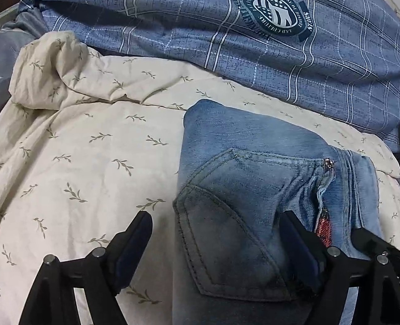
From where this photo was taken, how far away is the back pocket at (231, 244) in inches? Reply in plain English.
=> Maybe 3.8 inches.
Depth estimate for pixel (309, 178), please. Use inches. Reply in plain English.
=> It's about 5.0 inches away.
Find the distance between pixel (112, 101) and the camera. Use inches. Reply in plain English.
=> Its depth is about 9.1 inches.
